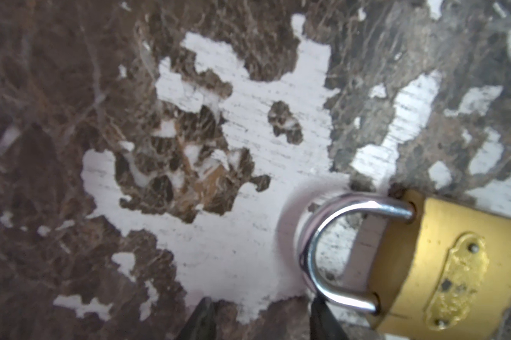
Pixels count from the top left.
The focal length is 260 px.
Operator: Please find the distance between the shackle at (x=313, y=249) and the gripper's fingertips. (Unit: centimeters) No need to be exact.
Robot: Roughly 3 centimeters.
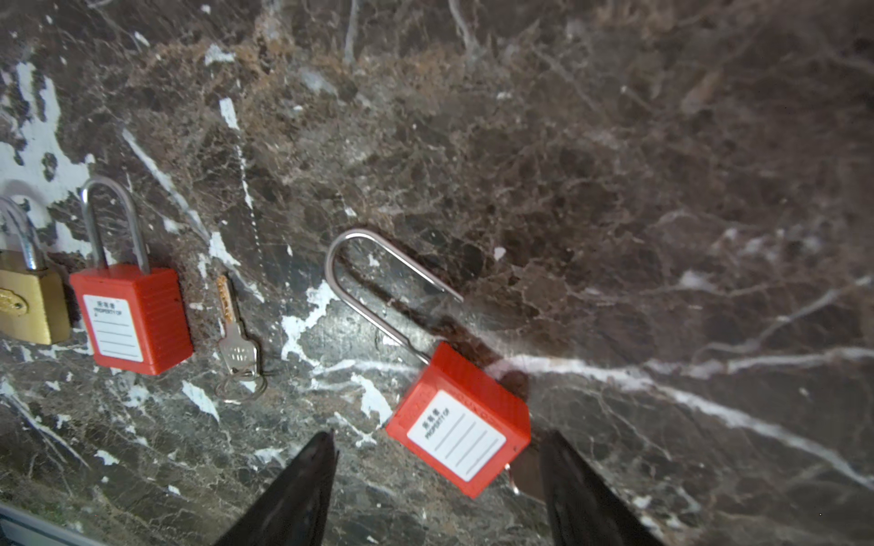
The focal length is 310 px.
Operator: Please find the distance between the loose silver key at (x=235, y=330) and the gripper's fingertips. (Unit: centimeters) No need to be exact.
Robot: Roughly 12 centimeters.
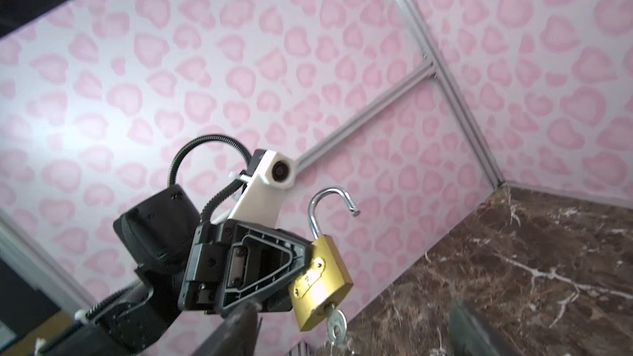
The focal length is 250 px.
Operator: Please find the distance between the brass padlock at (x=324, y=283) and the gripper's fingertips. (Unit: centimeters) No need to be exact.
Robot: Roughly 8 centimeters.
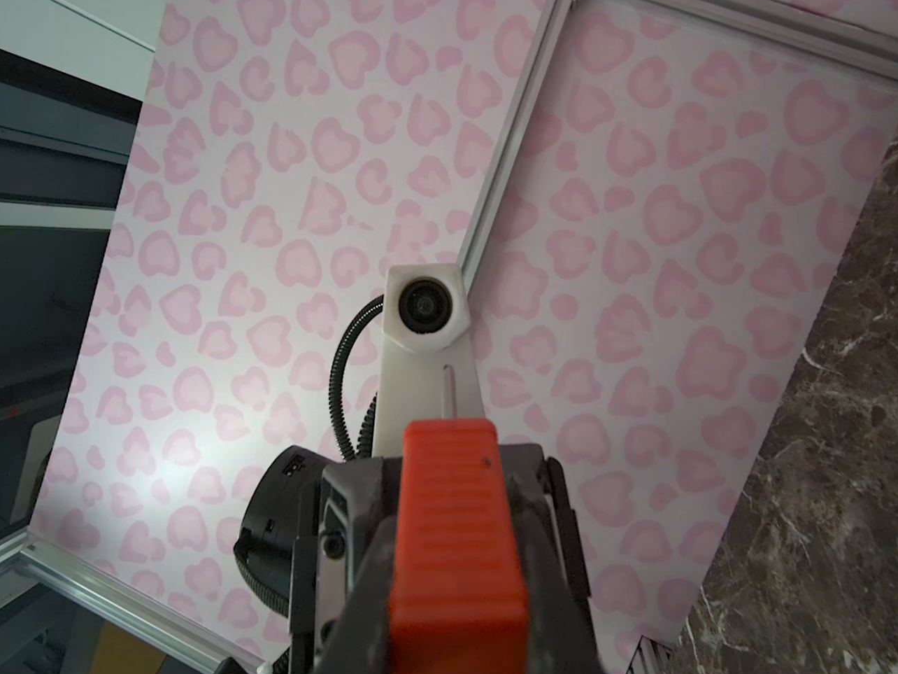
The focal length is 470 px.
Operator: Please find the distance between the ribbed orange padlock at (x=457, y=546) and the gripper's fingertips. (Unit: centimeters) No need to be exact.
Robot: Roughly 2 centimeters.
